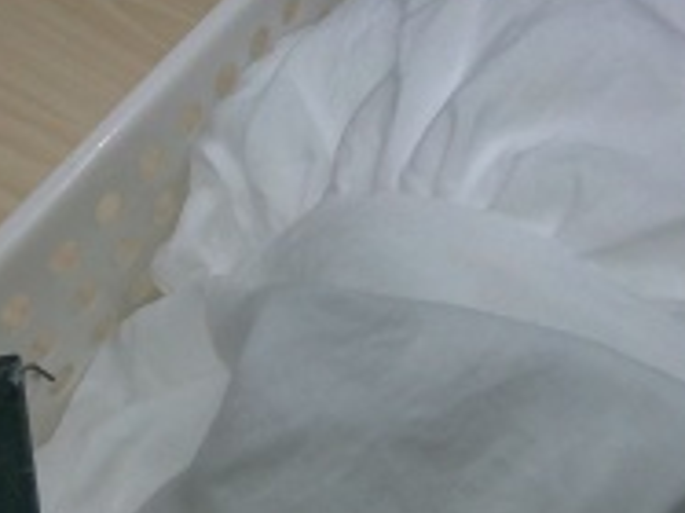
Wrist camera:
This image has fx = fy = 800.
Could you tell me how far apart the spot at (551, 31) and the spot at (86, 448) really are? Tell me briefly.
They're about 12.2 cm apart.

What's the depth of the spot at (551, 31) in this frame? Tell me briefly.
Around 14.4 cm.

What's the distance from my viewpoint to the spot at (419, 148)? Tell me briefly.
Depth: 14.1 cm.

